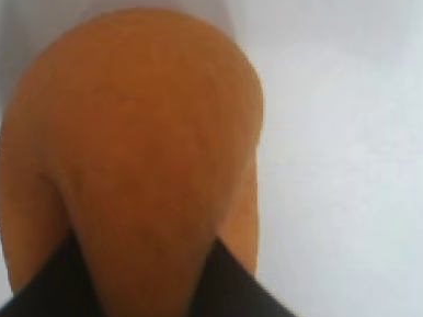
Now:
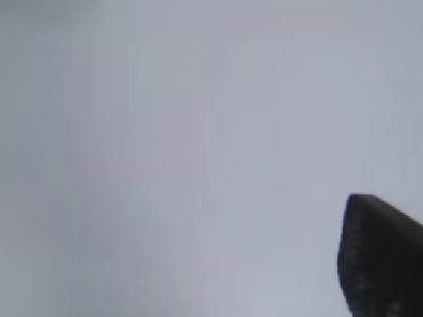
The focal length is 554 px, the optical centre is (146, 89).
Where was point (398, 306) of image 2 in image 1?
on the gripper
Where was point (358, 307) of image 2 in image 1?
on the gripper
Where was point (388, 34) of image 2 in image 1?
out of view
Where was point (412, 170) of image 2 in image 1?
out of view
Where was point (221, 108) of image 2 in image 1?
out of view
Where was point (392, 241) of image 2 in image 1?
on the gripper
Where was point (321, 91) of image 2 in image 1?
out of view
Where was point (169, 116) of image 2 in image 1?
out of view
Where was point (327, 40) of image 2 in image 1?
out of view
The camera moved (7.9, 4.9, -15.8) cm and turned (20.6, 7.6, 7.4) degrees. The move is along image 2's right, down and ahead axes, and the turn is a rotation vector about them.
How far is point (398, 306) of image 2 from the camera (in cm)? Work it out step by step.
Match in image 1: it moves with the camera, so can't triangulate
Estimated depth ≈ 10.0 cm
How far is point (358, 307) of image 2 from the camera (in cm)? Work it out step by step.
Match in image 1: it moves with the camera, so can't triangulate
Estimated depth ≈ 11.4 cm
